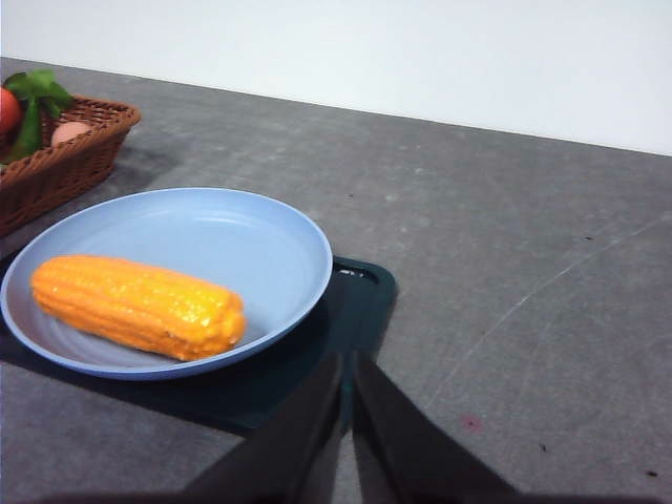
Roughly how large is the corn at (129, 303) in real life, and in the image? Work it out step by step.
Physical size ≈ 13.2 cm
Edge pixels: (31, 278), (243, 332)
Size in the image = √((243 − 31)² + (332 − 278)²) = 219 px
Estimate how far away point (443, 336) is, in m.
0.32
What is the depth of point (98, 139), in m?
0.42
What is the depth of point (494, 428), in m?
0.26
